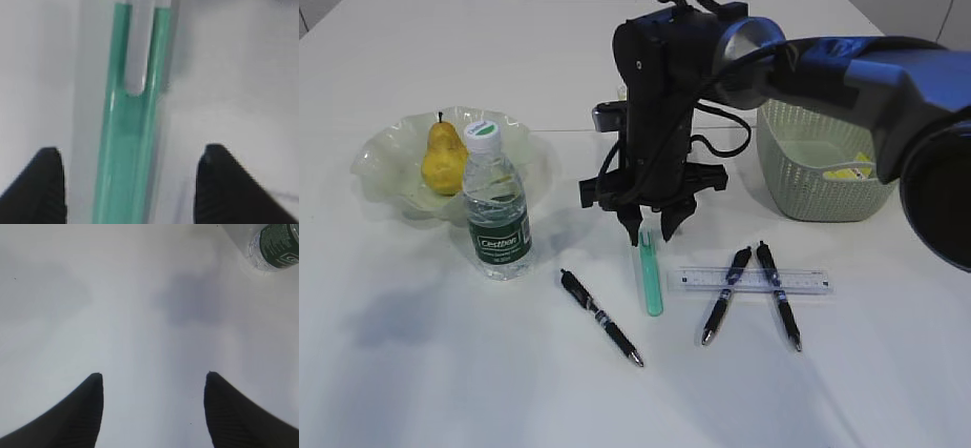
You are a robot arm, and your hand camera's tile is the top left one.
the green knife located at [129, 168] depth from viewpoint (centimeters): 15.4
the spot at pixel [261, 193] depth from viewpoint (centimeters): 9.6
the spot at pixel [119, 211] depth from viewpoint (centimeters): 16.0
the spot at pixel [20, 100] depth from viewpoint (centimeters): 15.5
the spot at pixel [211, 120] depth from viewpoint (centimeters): 15.9
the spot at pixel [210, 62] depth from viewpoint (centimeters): 15.3
